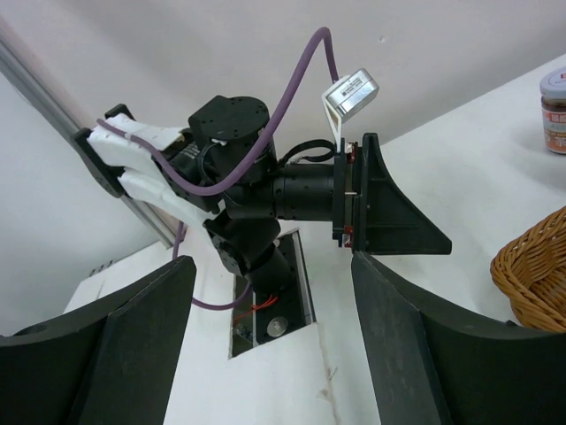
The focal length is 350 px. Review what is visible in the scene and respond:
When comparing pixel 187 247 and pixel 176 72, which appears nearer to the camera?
pixel 176 72

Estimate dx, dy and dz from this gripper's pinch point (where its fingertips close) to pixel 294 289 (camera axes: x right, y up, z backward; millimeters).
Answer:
(18, -86, -345)

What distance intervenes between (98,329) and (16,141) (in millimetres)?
804

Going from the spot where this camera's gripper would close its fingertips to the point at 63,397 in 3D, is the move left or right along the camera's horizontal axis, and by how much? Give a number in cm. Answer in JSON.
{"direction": "left", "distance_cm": 3.5}

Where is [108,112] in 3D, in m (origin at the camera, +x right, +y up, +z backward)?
(-0.247, 0.144, -0.483)

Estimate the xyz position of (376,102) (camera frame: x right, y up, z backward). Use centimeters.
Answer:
(18.4, 22.7, -69.6)

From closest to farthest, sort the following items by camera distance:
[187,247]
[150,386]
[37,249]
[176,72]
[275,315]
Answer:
1. [150,386]
2. [275,315]
3. [176,72]
4. [187,247]
5. [37,249]

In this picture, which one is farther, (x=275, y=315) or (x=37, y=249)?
(x=37, y=249)

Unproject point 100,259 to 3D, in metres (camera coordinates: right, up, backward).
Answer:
(-0.467, -0.112, -0.876)

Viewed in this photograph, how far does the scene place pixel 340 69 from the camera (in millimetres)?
654

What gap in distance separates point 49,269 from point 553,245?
102.4 centimetres

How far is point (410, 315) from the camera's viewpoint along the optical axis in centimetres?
8.0

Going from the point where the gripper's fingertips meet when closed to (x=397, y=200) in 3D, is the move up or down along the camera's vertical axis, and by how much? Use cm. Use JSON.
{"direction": "up", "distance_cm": 3.2}

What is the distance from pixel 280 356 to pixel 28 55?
0.577 m

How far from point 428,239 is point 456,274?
0.129 meters

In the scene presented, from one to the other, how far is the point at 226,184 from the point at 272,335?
23.9cm

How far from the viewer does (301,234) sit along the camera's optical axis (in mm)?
593

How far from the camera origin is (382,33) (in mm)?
626

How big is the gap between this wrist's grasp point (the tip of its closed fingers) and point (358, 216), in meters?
0.153

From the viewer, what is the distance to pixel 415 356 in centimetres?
7.7

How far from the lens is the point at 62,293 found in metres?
0.928

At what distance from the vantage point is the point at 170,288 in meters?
0.117

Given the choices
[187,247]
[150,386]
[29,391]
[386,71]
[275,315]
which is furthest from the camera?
[187,247]

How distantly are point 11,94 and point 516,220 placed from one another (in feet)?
2.761

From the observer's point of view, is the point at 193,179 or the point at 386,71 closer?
the point at 193,179

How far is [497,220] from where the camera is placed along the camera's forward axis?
0.418 metres

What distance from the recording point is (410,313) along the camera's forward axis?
0.081 m
